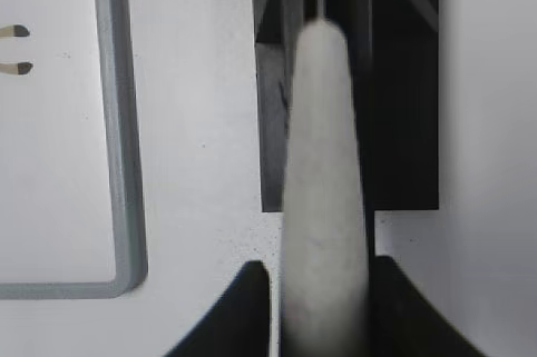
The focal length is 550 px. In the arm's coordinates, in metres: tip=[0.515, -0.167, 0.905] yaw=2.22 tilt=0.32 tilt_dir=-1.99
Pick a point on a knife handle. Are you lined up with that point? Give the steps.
Knife handle: at (323, 220)
Where the gripper would land: (317, 304)
Gap right in the image ≈ 0.004 m
Gap up in the image ≈ 0.023 m
Image right, in the arm's axes = (cos(yaw), sin(yaw)) = (cos(2.22), sin(2.22)) = (-0.605, 0.797)
Image up, in the arm's axes = (-sin(yaw), cos(yaw)) = (-0.797, -0.605)
Move = gap right · image right + gap up · image up = 0.004 · (-0.605, 0.797) + 0.023 · (-0.797, -0.605) = (-0.021, -0.011) m
Goal = tip + move = (0.515, -0.167) + (-0.021, -0.011) = (0.494, -0.178) m
Length of the move = √((-0.021)² + (-0.011)²) = 0.024 m
Lined up (within 0.02 m)? 0.024 ≥ 0.02, so no
